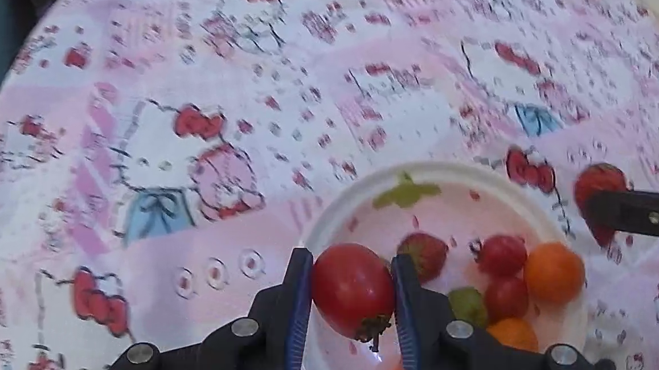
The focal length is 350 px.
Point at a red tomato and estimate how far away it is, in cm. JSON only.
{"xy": [351, 290], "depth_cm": 10.3}
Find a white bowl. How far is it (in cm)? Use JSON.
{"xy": [571, 321], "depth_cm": 18.7}
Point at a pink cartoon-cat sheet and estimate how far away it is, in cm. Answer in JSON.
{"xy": [234, 82], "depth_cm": 28.6}
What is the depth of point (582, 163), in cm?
26.4
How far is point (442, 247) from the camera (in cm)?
21.2
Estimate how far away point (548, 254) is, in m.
0.189
